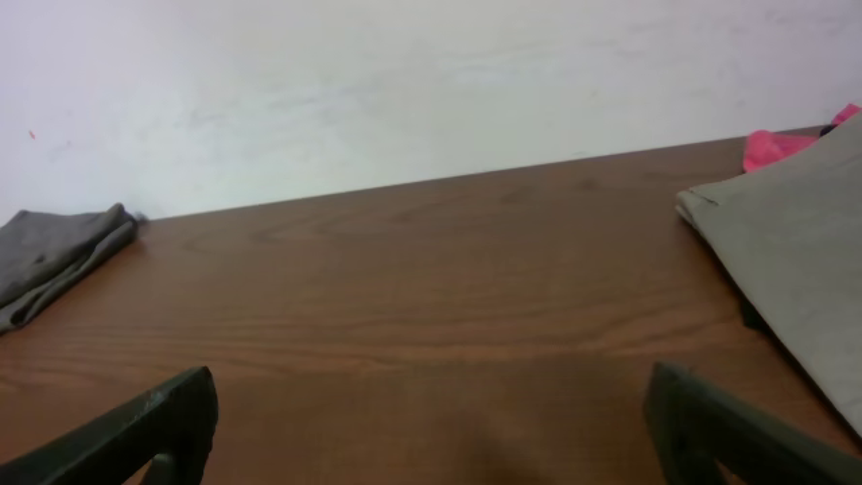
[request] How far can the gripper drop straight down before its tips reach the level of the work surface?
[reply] 16.9cm.
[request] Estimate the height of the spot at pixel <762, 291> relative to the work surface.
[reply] 2.7cm.
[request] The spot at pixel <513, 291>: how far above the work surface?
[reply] 0.0cm.
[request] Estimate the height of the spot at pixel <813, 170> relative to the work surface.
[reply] 3.9cm.
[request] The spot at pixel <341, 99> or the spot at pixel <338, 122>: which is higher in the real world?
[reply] The spot at pixel <341, 99>.
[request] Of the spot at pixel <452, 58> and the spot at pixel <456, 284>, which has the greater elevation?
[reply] The spot at pixel <452, 58>.
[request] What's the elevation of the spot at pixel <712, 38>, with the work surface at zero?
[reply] 12.2cm.
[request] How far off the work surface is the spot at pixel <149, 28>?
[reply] 25.5cm.
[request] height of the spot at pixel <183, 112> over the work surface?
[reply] 15.0cm.
